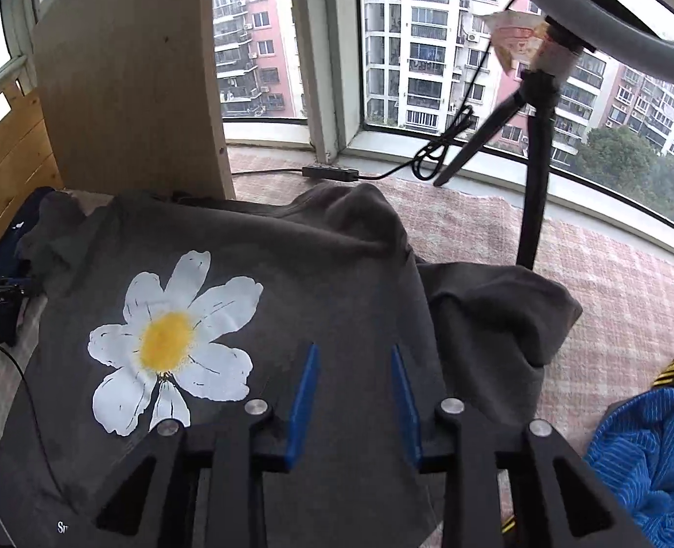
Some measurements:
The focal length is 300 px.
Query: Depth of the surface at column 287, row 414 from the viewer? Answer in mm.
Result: It's roughly 75mm from the lens.
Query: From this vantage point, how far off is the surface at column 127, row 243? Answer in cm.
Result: Somewhere near 30.2cm.
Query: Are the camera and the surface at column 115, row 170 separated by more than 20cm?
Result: yes
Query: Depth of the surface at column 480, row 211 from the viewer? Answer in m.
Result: The surface at column 480, row 211 sits about 0.295m away.
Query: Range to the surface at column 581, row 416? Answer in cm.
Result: About 16.3cm from the camera.
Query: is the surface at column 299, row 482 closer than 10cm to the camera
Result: no
